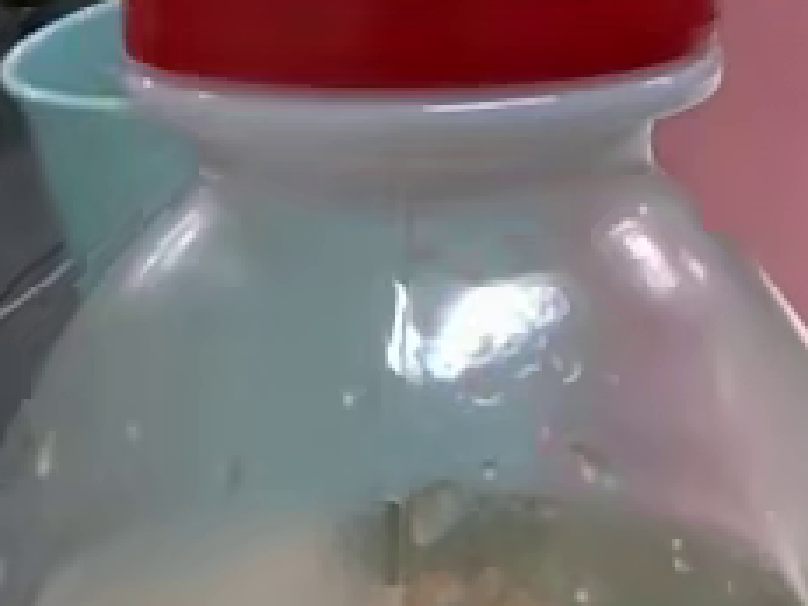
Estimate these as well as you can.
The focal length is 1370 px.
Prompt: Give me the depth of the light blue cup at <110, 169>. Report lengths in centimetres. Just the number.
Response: 34.9

